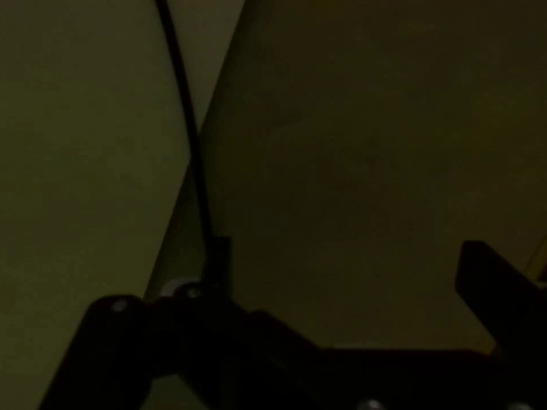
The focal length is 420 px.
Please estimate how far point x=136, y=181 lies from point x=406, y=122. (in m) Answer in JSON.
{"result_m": 0.111}
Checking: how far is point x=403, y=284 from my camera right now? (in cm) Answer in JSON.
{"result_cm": 18.9}
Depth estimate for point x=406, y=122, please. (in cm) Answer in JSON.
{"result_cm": 16.9}
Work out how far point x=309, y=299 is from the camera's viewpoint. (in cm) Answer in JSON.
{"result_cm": 18.9}
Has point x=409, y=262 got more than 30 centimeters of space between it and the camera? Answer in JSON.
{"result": false}
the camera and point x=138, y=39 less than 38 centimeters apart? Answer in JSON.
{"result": true}
